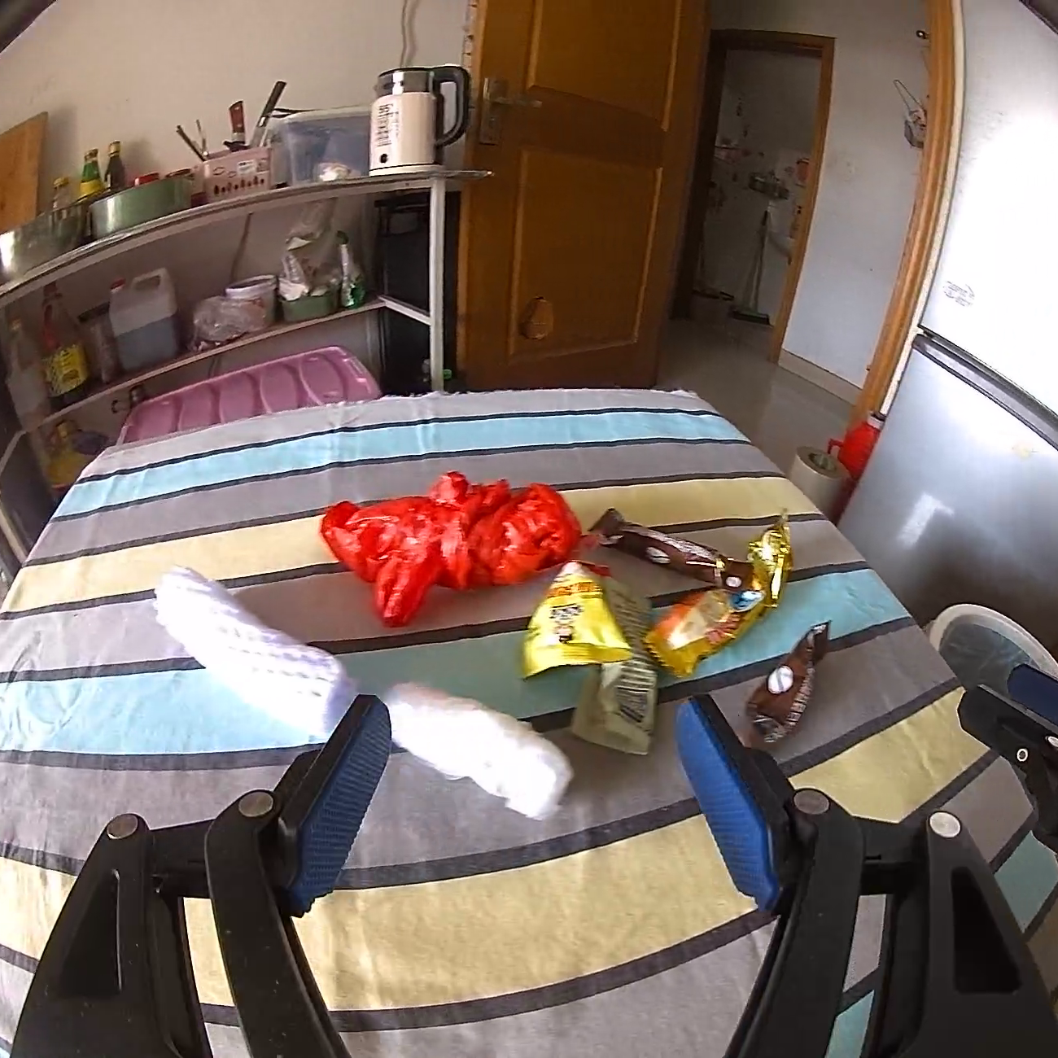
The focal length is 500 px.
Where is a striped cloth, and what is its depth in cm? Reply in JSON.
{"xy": [477, 927], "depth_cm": 13.2}
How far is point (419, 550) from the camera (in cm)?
21.1
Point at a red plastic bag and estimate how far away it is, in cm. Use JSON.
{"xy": [463, 534], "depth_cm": 21.1}
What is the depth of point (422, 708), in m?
0.170
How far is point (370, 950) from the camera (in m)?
0.121
